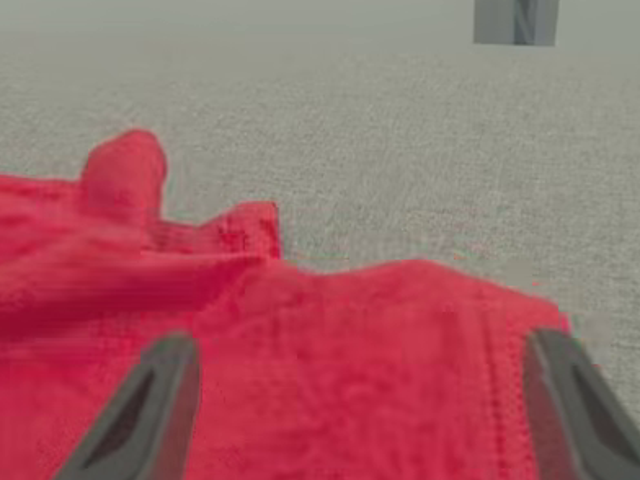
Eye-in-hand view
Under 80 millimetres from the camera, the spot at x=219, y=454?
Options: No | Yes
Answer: No
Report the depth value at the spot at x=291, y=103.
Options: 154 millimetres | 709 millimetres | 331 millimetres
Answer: 331 millimetres
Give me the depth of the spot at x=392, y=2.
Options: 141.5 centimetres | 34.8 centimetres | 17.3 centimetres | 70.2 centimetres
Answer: 70.2 centimetres
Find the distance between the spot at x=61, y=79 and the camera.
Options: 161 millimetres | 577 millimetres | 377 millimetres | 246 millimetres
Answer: 377 millimetres
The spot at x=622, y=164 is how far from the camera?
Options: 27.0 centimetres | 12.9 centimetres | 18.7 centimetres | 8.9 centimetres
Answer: 27.0 centimetres
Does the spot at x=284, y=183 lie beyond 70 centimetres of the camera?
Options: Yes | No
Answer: No
